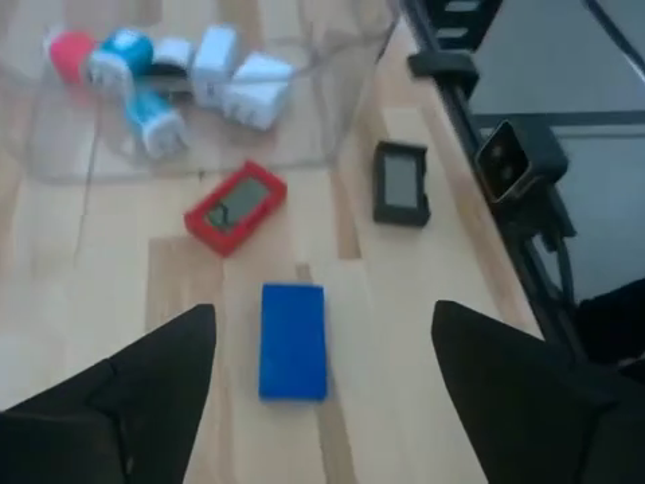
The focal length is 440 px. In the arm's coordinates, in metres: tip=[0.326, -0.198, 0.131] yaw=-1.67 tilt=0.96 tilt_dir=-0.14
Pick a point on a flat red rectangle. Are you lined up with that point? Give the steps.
Flat red rectangle: pixel (237, 209)
Spot straight below the gripper: (294, 439)
Offset right in the image: about -0.038 m
Offset up in the image: about 0.139 m
Image right, in the arm's axes = (cos(yaw), sin(yaw)) = (cos(-1.67), sin(-1.67)) = (-0.099, -0.995)
Image up, in the arm's axes = (-sin(yaw), cos(yaw)) = (0.995, -0.099)
Move = offset right * image right + offset up * image up = -0.038 * (-0.099, -0.995) + 0.139 * (0.995, -0.099) = (0.142, 0.024) m
Target = tip + move = (0.326, -0.198) + (0.142, 0.024) = (0.468, -0.174) m
Distance to move = sqrt(0.142^2 + 0.024^2) = 0.144 m
Lined up (within 0.02 m)? 0.144 >= 0.02, so no
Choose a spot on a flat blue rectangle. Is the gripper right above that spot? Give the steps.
Flat blue rectangle: pixel (293, 340)
Spot straight below the gripper: (294, 439)
Offset right in the image: about -0.001 m
Offset up in the image: about 0.048 m
Image right, in the arm's axes = (cos(yaw), sin(yaw)) = (cos(-1.67), sin(-1.67)) = (-0.099, -0.995)
Image up, in the arm's axes = (-sin(yaw), cos(yaw)) = (0.995, -0.099)
Move = offset right * image right + offset up * image up = -0.001 * (-0.099, -0.995) + 0.048 * (0.995, -0.099) = (0.048, -0.004) m
Target = tip + move = (0.326, -0.198) + (0.048, -0.004) = (0.374, -0.202) m
Distance to move = sqrt(0.048^2 + (-0.004)^2) = 0.048 m
Lined up (within 0.02 m)? 0.048 >= 0.02, so no
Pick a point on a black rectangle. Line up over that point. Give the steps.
Black rectangle: pixel (403, 182)
Spot straight below the gripper: (294, 439)
Offset right in the image: about 0.079 m
Offset up in the image: about 0.169 m
Image right, in the arm's axes = (cos(yaw), sin(yaw)) = (cos(-1.67), sin(-1.67)) = (-0.099, -0.995)
Image up, in the arm's axes = (-sin(yaw), cos(yaw)) = (0.995, -0.099)
Move = offset right * image right + offset up * image up = 0.079 * (-0.099, -0.995) + 0.169 * (0.995, -0.099) = (0.160, -0.095) m
Target = tip + move = (0.326, -0.198) + (0.160, -0.095) = (0.486, -0.293) m
Distance to move = sqrt(0.160^2 + (-0.095)^2) = 0.186 m
Lined up to begin with (within 0.02 m)? 0.186 >= 0.02, so no
